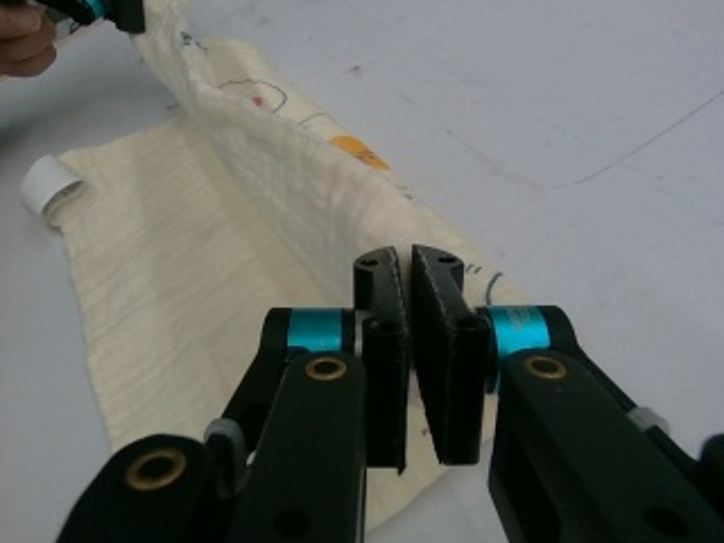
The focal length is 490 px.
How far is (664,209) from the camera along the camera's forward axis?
0.637ft

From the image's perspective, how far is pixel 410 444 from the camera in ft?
0.546

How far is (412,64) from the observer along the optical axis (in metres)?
0.297

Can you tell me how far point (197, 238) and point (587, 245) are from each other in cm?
18.5

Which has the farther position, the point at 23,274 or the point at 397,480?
the point at 23,274

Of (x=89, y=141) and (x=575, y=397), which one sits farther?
(x=89, y=141)

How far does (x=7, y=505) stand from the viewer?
19.6 cm

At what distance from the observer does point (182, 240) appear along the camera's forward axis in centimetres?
25.9

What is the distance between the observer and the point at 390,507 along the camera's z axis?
157 mm

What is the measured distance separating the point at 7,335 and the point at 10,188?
5.64 inches

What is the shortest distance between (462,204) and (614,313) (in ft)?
0.257

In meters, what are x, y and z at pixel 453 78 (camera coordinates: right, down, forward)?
(0.052, -0.109, 0.278)

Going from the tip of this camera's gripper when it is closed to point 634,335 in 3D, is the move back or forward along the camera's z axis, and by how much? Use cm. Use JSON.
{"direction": "forward", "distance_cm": 5.6}

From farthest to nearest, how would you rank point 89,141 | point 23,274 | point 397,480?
point 89,141 → point 23,274 → point 397,480

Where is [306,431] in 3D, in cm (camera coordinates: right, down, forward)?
(-0.6, 1.9, 5.7)

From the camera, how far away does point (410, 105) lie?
274mm

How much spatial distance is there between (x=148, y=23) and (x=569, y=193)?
0.810 ft

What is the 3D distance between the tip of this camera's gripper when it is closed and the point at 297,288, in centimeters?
11.2

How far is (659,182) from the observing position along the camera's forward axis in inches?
7.94

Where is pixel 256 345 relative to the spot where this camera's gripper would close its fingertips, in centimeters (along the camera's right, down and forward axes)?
(-5.1, 2.5, 9.4)

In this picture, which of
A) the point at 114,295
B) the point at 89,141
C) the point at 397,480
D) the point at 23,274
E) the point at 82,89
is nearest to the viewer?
the point at 397,480

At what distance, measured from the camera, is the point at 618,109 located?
23.1 centimetres

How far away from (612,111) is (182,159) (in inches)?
9.45

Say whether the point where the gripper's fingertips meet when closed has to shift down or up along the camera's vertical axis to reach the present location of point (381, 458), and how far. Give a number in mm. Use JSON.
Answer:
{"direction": "down", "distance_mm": 24}

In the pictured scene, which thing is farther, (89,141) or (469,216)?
(89,141)

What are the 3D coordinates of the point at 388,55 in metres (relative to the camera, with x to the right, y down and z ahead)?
(0.016, -0.136, 0.310)

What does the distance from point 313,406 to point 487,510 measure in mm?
113
